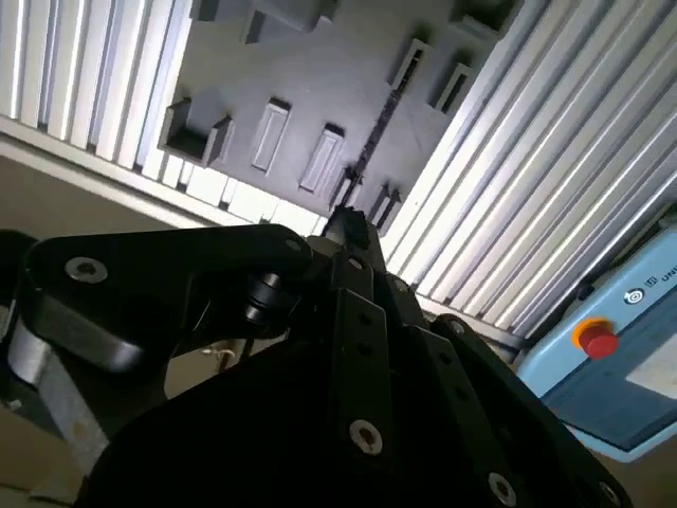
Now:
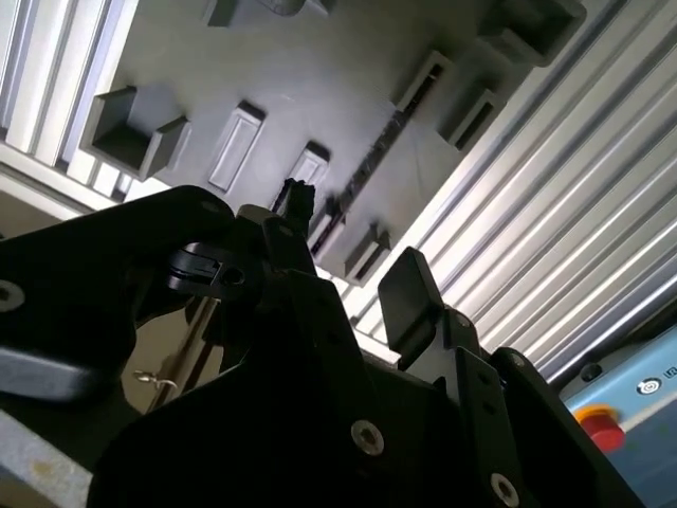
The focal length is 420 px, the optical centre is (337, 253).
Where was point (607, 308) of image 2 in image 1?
[594, 236]
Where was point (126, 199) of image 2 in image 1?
[187, 190]
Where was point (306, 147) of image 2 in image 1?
[325, 128]
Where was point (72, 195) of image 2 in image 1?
[146, 190]
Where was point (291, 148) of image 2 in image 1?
[313, 130]
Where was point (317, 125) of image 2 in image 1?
[332, 109]
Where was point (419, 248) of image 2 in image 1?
[425, 201]
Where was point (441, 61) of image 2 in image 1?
[421, 46]
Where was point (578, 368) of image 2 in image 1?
[576, 291]
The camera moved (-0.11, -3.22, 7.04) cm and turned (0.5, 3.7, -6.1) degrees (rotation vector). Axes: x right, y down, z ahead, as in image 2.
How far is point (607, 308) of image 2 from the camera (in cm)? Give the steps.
Match in image 1: (594, 236)
Lens distortion: small
Corrected for the turn = (594, 236) rotated by (-0.5, -3.7, 6.1) degrees = (558, 265)
Parallax in x = 558 - 607 = -49 px
Pixels from centre = 558 - 337 = 221 px
Depth = (focal length * move right - pixels from centre * move ahead) / parallax = (420 * (-0.11) - 221 * 7.04) / (-49) = (-46.2 - 1555.84) / (-49) = -1602.04 / (-49) = 32.7 cm
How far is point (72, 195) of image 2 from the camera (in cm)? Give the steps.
Match in image 1: (146, 190)
Lens distortion: small
Corrected for the turn = (146, 190) rotated by (-0.5, -3.7, 6.1) degrees = (121, 170)
Parallax in x = 121 - 72 = 49 px
Pixels from centre = 121 - 337 = -216 px
Depth = (focal length * move right - pixels from centre * move ahead) / parallax = (420 * (-0.11) - (-216) * 7.04) / 49 = (-46.2 - (-1520.64)) / 49 = 1474.44 / 49 = 30.1 cm
